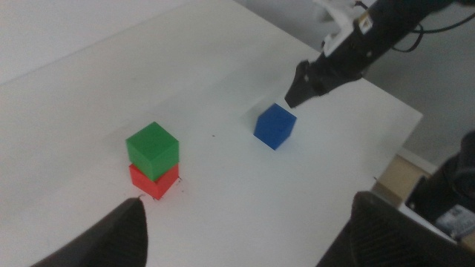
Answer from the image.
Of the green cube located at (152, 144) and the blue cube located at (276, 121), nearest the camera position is the green cube.
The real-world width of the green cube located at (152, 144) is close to 6.7 cm.
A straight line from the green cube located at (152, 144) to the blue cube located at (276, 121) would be 22.5 cm long.
